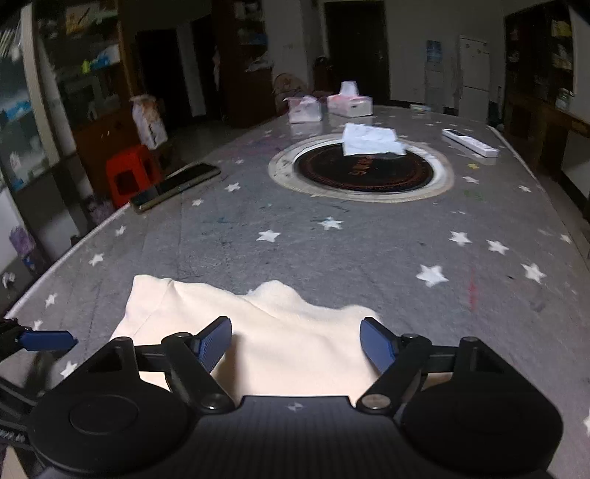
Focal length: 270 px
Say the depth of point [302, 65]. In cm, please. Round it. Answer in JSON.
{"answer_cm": 338}
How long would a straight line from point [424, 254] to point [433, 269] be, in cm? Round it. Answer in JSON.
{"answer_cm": 2}
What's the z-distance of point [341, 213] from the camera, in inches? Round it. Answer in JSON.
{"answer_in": 12}
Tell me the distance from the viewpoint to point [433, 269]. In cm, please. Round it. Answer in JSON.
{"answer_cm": 23}
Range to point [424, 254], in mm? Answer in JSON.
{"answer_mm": 242}
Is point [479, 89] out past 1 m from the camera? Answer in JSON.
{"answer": true}
